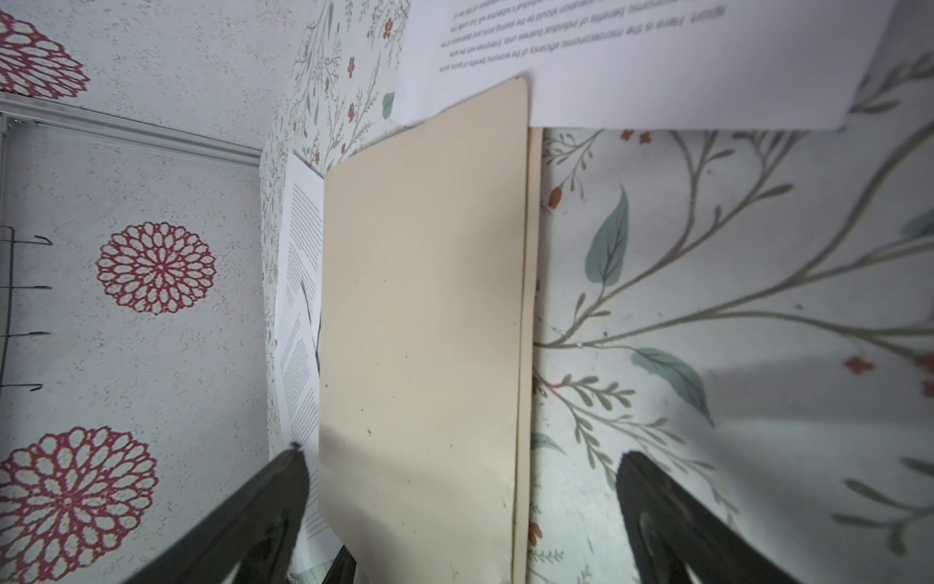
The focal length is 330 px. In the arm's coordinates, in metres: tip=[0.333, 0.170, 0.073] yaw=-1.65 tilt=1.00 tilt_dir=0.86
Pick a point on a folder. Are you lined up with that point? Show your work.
Folder: pixel (420, 329)
Going straight down, the gripper lands at: (573, 423)
Offset right in the image ≈ -0.095 m
Offset up in the image ≈ 0.031 m
Image right, in the arm's axes = (cos(yaw), sin(yaw)) = (cos(-1.65), sin(-1.65)) = (-0.079, -0.997)
Image up, in the arm's axes = (-sin(yaw), cos(yaw)) = (0.997, -0.079)
Move = offset right * image right + offset up * image up = -0.095 * (-0.079, -0.997) + 0.031 * (0.997, -0.079) = (0.038, 0.092) m
New position = tip + move = (0.333, 0.170) + (0.038, 0.092) = (0.371, 0.262) m
Distance to move = sqrt(0.038^2 + 0.092^2) = 0.100 m
Lined up (within 0.02 m)? 0.100 >= 0.02, so no
